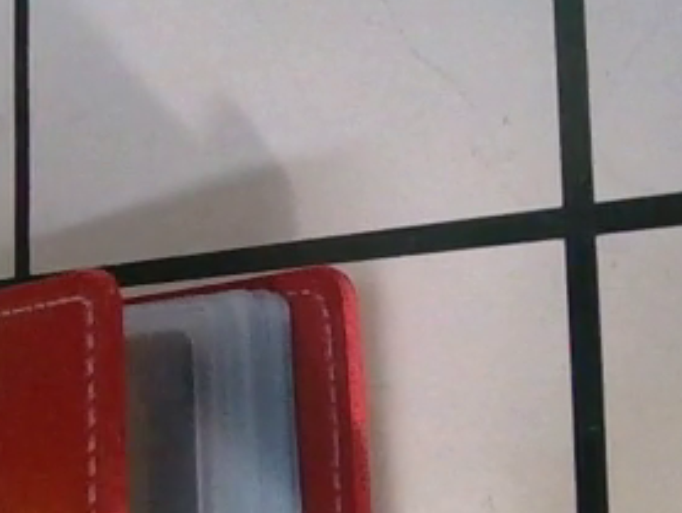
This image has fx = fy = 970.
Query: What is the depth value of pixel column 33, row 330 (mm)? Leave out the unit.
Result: 117
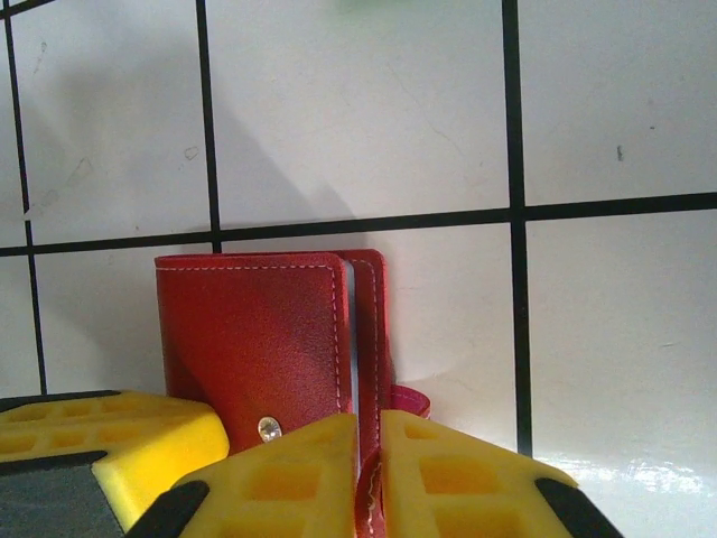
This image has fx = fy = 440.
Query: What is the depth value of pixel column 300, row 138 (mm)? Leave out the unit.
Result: 140
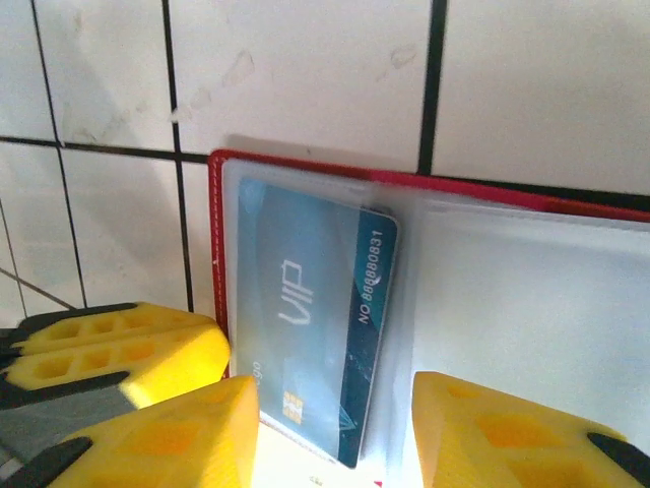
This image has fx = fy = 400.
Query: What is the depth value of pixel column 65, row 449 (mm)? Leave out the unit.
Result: 62
